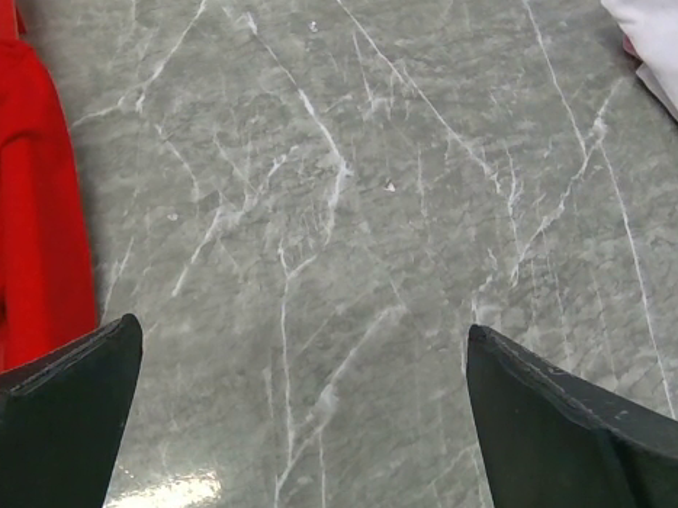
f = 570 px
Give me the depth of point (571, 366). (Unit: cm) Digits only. 42.2
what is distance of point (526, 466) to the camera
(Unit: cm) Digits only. 10.5
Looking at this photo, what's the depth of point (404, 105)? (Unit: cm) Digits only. 52.7
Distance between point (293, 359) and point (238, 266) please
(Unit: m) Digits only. 0.082
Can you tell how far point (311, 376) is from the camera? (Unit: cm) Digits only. 38.7
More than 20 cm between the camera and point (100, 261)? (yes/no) Yes.
